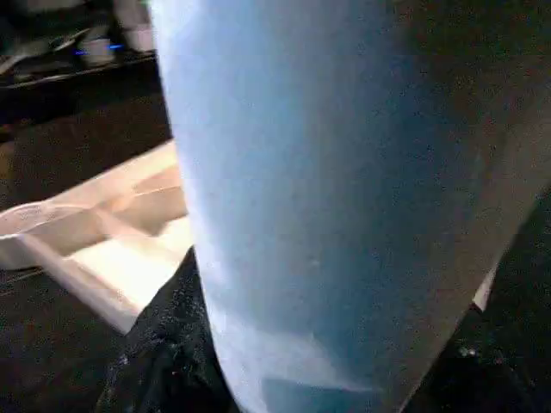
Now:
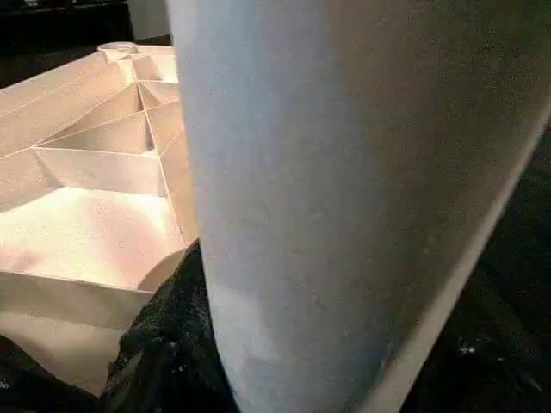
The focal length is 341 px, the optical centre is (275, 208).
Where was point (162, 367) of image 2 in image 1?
on the gripper
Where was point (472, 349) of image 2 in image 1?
on the gripper
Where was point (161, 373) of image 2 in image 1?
on the gripper
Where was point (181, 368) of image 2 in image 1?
on the gripper
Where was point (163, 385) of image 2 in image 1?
on the gripper
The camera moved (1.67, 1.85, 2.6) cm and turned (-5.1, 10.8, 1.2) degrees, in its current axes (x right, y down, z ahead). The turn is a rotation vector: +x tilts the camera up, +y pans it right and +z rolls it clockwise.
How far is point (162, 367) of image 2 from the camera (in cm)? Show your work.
Match in image 1: it moves with the camera, so can't triangulate
Estimated depth ≈ 6.5 cm
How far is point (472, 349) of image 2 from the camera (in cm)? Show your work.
Match in image 1: it moves with the camera, so can't triangulate
Estimated depth ≈ 6.7 cm
